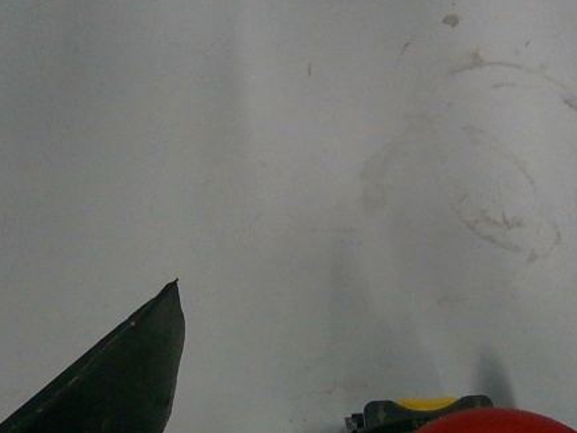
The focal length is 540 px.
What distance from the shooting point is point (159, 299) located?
0.309 feet

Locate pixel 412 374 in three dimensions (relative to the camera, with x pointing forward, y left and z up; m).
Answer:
(0.131, -0.030, -0.039)

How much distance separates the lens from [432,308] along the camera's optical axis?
0.14 meters

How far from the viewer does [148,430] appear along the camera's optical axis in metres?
0.09

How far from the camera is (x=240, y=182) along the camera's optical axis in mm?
152

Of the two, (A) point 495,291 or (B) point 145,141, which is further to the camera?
(B) point 145,141

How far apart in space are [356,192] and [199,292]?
0.161 feet

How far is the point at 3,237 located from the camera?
15.3cm

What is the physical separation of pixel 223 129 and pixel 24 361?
3.04 inches

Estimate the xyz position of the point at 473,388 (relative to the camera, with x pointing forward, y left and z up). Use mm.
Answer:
(128, -45, -42)

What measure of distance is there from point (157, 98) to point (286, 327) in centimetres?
7.7

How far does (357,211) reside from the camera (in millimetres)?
147

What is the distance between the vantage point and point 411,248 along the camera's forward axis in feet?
0.47

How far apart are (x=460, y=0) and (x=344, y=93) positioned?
0.169 ft

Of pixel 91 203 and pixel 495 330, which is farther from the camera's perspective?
pixel 91 203

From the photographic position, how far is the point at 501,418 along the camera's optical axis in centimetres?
7.0

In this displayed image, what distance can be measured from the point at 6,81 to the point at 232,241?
87 millimetres

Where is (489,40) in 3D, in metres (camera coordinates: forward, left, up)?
(0.161, -0.062, 0.055)

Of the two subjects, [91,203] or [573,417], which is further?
[91,203]

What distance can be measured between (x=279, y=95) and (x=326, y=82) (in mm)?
15

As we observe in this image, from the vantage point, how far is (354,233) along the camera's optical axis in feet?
0.47
